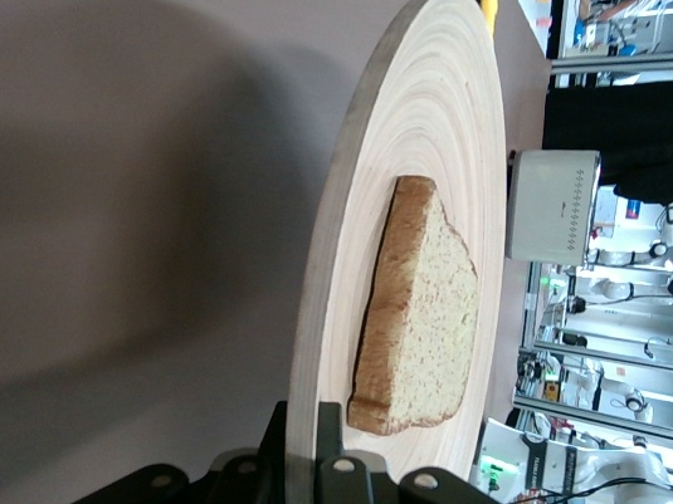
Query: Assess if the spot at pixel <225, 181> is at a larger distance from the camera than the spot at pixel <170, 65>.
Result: Yes
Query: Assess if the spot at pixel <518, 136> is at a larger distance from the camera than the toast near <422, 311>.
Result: Yes
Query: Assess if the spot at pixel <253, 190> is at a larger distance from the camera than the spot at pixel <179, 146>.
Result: Yes
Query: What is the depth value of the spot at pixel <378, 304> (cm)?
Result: 21.1 centimetres
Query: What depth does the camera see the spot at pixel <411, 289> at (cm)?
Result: 20.8 centimetres
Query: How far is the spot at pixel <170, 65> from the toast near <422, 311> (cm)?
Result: 15.0 centimetres
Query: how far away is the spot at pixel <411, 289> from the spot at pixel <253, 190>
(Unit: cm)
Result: 10.3 centimetres
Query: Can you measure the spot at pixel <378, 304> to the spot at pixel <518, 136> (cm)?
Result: 108.0 centimetres
